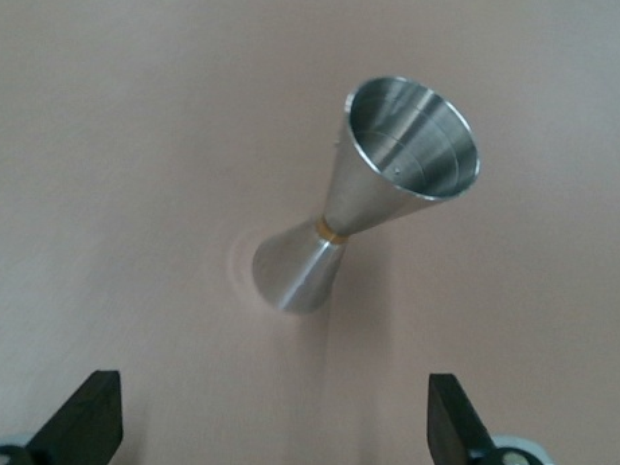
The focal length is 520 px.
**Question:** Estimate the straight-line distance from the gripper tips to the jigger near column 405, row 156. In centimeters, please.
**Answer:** 8.7 centimeters

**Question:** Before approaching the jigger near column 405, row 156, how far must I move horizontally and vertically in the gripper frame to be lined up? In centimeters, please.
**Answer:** right: 4.4 centimeters; up: 7.0 centimeters

